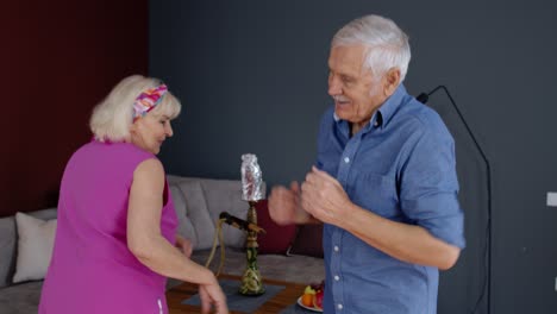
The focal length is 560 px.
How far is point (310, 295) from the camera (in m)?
2.318
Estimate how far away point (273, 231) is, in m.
4.105
